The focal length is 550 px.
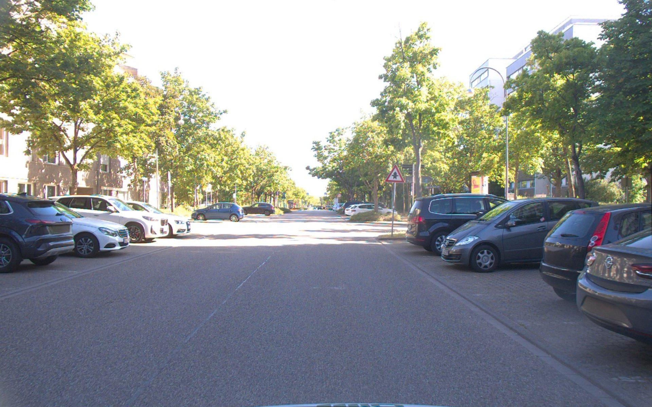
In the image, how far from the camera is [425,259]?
1516 cm

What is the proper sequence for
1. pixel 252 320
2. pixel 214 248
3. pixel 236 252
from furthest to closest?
pixel 214 248, pixel 236 252, pixel 252 320

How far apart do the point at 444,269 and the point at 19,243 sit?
9329 mm

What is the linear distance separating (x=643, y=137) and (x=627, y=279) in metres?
14.3

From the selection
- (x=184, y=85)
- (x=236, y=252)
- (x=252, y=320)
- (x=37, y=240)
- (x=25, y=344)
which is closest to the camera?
(x=25, y=344)

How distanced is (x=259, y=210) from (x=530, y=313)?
5982 centimetres

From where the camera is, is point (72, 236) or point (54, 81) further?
point (54, 81)

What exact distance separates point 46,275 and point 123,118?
1856cm

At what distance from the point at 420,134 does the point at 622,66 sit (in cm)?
897

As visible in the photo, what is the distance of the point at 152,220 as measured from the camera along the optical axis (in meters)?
19.8

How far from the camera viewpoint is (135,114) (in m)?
26.7

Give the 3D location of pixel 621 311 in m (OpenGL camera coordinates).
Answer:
(2.69, -0.99, -5.09)

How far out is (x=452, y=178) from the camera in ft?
168

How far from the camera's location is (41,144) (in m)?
28.0

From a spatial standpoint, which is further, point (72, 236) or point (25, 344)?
point (72, 236)

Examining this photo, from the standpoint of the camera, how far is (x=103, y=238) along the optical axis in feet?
48.0

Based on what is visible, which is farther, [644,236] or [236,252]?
[236,252]

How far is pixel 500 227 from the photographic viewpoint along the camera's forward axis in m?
12.3

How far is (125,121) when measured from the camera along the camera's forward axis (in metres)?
29.5

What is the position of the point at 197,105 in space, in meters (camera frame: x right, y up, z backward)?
(-10.24, 6.94, -42.00)

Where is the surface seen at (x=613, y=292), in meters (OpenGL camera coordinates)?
(2.69, -0.85, -5.24)

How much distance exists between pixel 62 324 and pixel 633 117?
17.7 m

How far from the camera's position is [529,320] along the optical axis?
7.31 m
